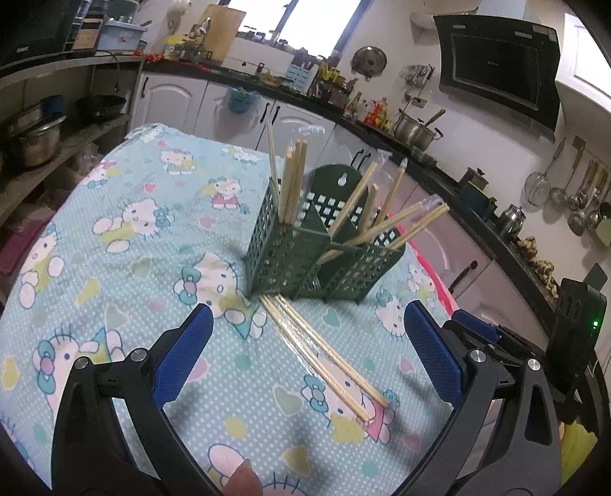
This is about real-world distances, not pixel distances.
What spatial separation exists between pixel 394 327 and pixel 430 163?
0.850m

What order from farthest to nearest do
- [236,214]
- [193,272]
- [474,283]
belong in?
1. [474,283]
2. [236,214]
3. [193,272]

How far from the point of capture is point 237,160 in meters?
0.546

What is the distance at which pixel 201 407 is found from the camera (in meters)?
0.148

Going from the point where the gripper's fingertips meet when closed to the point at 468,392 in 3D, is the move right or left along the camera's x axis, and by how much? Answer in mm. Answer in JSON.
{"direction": "right", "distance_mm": 52}

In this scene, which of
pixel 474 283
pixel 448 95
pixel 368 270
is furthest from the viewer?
pixel 448 95

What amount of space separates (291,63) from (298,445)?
2011 millimetres

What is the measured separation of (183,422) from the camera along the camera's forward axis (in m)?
0.130

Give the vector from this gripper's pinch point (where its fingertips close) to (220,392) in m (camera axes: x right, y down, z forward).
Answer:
(-0.074, 0.096, 0.037)

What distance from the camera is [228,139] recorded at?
1238 mm

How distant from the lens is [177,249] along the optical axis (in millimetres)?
266

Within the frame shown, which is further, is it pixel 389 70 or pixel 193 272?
pixel 389 70

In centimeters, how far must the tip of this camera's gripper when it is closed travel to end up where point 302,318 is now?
14.7

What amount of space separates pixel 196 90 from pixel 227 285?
1.250 m

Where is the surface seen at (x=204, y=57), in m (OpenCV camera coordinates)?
(-0.719, -1.327, 1.177)

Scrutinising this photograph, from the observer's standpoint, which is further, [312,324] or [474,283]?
[474,283]

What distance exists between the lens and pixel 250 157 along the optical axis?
0.595 metres

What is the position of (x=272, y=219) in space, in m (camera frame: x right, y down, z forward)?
(-0.030, -0.022, 0.216)

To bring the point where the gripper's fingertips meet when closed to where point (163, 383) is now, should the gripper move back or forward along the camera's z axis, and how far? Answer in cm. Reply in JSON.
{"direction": "back", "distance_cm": 7.2}

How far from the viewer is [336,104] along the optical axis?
1591 mm

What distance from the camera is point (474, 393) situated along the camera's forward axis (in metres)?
0.047

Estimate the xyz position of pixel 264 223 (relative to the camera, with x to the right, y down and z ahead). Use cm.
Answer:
(-4.2, -2.0, 24.4)

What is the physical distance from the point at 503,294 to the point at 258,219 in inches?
23.26

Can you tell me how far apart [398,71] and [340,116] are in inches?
37.84

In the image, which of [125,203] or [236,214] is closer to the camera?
[125,203]

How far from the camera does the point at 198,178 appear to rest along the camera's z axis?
16.22 inches

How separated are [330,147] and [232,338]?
1.346 m
